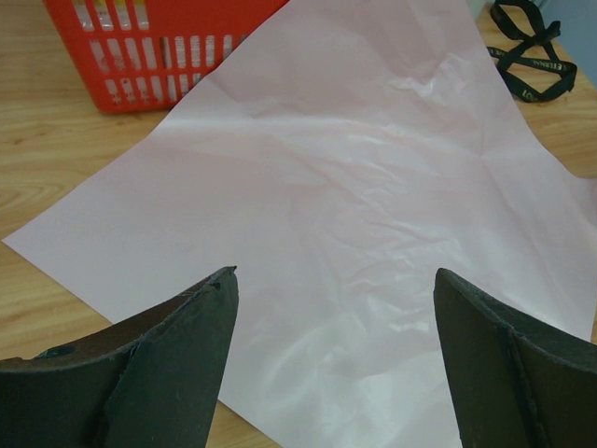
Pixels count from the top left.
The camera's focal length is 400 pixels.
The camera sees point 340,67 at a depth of 18.2 in.
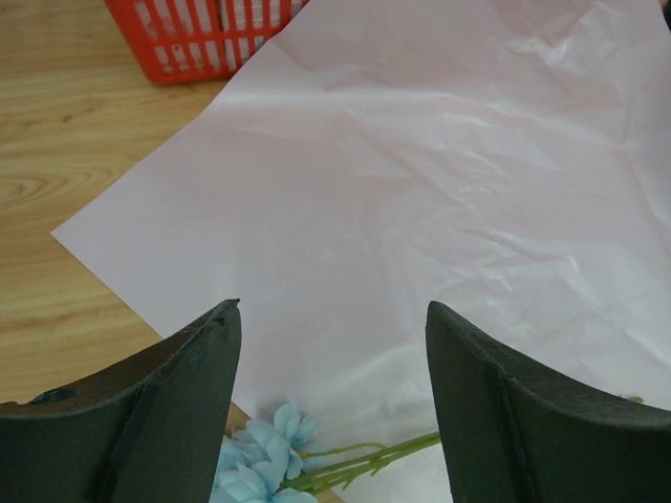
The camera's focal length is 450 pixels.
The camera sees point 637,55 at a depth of 16.9 in.
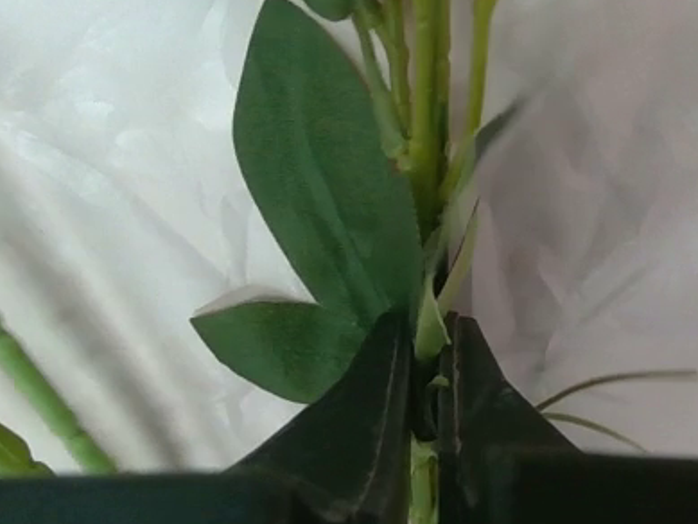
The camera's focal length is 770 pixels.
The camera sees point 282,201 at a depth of 5.5 in.
